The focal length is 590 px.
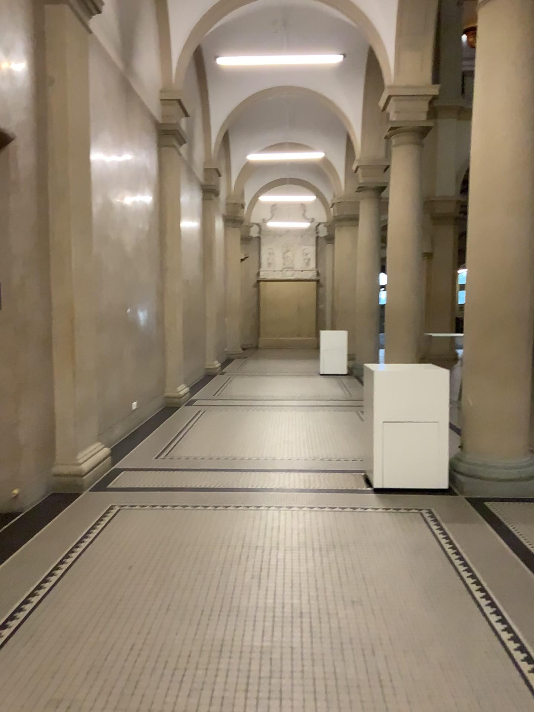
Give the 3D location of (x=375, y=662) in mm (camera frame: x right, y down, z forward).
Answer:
(453, 1301, 2496)

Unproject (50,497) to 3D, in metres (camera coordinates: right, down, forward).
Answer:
(-1.72, 1.14, 4.66)

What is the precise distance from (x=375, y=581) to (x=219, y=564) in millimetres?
892

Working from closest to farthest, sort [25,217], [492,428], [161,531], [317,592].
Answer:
[317,592]
[161,531]
[25,217]
[492,428]

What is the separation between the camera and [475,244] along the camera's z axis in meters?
4.77

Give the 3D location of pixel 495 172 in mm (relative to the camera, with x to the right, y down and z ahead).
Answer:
(1785, -1427, 4648)

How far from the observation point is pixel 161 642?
8.69 ft

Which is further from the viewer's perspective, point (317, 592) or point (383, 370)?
point (383, 370)

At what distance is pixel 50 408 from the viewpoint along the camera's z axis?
473cm

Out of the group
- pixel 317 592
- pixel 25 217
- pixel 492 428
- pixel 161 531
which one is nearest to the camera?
pixel 317 592

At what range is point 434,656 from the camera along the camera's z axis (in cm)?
254

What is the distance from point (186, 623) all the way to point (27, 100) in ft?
12.1

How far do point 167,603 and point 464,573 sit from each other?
5.42 ft

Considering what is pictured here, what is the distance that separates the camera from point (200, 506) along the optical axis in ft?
14.5

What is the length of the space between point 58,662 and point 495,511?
122 inches

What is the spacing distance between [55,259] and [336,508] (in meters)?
3.02

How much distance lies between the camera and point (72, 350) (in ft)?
16.1

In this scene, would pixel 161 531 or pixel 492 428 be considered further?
pixel 492 428

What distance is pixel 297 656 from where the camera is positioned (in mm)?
2535

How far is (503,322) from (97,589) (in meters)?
3.55

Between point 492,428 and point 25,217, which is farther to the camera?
point 492,428

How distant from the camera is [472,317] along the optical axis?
4.84 metres

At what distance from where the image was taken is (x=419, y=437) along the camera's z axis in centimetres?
482
